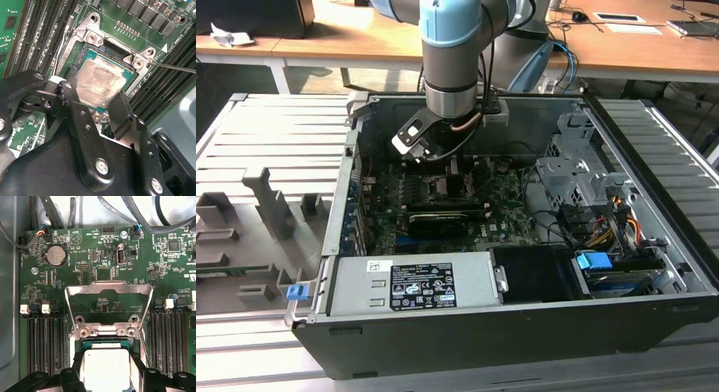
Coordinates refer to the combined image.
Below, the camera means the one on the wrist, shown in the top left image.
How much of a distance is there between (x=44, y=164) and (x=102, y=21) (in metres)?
0.110

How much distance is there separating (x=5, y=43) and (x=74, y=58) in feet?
0.180

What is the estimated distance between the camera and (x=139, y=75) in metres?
0.154

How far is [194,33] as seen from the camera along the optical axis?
0.439 feet

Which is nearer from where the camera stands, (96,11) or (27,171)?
(27,171)

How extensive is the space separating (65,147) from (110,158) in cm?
2.0

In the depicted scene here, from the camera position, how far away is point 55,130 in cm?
9.6

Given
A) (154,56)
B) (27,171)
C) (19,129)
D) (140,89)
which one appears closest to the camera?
(27,171)

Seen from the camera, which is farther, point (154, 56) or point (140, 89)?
point (140, 89)

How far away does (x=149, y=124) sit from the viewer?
0.191 m

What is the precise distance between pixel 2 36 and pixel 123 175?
0.373 ft

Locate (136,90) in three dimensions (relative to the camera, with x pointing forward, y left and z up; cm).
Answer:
(16.5, -3.8, 0.8)

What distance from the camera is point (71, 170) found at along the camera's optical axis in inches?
2.41

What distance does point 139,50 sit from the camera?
141mm

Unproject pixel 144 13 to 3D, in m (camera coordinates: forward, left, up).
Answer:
(0.121, -0.034, 0.062)

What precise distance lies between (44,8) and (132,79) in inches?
3.74

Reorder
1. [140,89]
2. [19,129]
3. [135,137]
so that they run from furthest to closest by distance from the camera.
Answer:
[19,129], [140,89], [135,137]

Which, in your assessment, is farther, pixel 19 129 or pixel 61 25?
pixel 19 129

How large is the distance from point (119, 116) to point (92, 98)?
32 mm

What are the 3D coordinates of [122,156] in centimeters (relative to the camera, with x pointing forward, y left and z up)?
(8.4, -1.2, -3.0)

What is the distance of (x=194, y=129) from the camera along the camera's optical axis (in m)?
0.153

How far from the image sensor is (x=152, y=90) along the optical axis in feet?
0.542

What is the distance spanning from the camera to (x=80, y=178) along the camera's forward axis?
60 millimetres
